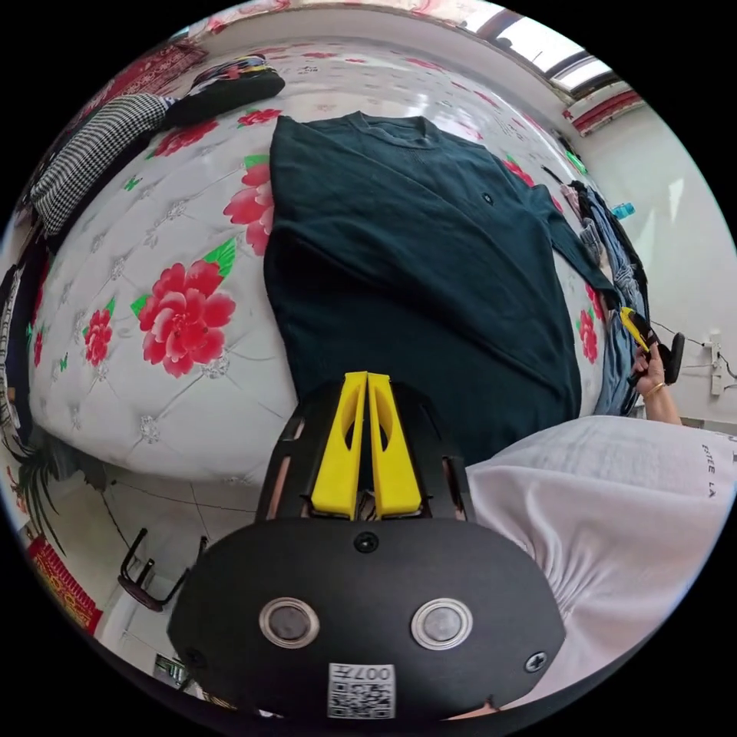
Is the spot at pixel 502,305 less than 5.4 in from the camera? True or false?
false

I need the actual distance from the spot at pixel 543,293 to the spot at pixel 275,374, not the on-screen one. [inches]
15.7

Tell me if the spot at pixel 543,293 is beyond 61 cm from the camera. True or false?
false

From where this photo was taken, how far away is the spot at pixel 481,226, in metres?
0.236

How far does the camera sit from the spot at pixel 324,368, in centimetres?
19.0

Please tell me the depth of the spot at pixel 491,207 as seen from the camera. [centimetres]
24.5

